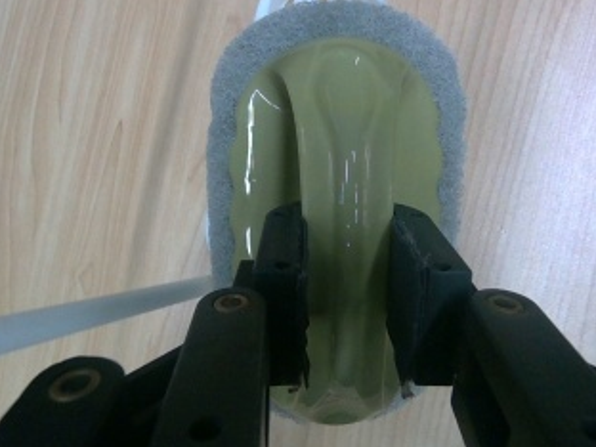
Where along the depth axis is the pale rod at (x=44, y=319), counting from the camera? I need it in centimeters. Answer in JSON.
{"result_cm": 8.8}

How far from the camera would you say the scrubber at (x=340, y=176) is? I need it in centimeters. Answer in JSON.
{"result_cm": 9.5}

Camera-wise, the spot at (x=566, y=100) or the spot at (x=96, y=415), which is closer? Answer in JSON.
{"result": "spot at (x=96, y=415)"}

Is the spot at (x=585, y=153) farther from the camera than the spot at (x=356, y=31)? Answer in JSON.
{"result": true}

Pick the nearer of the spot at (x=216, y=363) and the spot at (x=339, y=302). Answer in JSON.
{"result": "spot at (x=216, y=363)"}

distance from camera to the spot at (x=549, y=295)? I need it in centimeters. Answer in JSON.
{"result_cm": 19.3}

